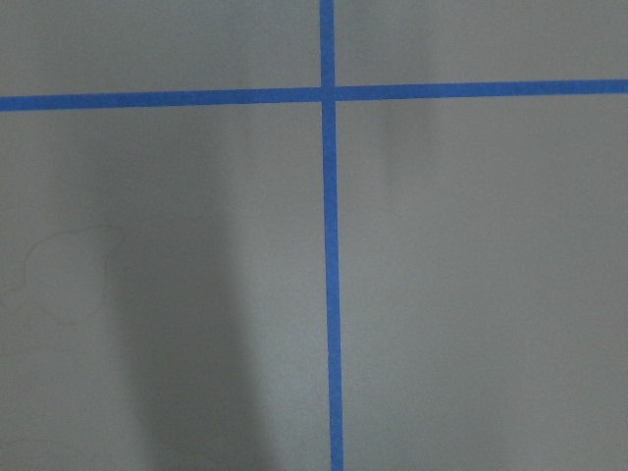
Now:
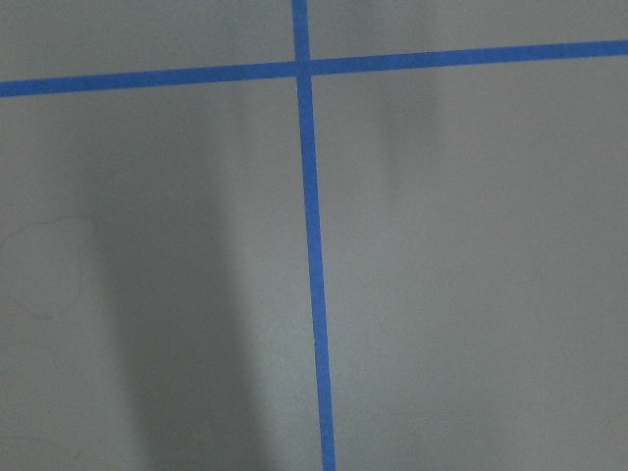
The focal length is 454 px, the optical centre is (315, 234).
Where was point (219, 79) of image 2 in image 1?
[242, 103]
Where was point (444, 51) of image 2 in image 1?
[451, 83]
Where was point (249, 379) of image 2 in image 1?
[261, 386]
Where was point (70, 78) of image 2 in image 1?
[102, 98]
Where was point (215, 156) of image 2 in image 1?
[236, 174]
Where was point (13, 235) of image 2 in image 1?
[41, 243]
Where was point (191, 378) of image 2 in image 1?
[206, 384]
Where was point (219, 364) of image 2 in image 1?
[232, 371]
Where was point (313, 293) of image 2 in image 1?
[324, 305]
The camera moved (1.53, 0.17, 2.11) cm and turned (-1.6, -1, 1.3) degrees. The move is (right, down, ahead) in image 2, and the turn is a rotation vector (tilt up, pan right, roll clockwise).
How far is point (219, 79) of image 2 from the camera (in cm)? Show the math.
Match in image 1: (242, 103)
Lens distortion: small
With the camera's turn undone = (242, 103) rotated by (1.6, 1, -1.3) degrees = (246, 91)
Shift in x = 246 - 219 = 27 px
Pixels from centre = 246 - 315 = -69 px
Depth = (focal length · move right - pixels from centre · move ahead) / shift = (454 · 1.53 - (-69) · 2.11) / 27 = (694.62 - (-145.59)) / 27 = 840.21 / 27 = 31.1 cm
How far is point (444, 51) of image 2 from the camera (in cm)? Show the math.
Match in image 1: (451, 83)
Lens distortion: small
With the camera's turn undone = (451, 83) rotated by (1.6, 1, -1.3) degrees = (457, 65)
Shift in y = 65 - 51 = 14 px
Pixels from centre = 65 - 234 = -169 px
Depth = (focal length · move down - pixels from centre · move ahead) / shift = (454 · 0.17 - (-169) · 2.11) / 14 = (77.18 - (-356.59)) / 14 = 433.77 / 14 = 31.0 cm
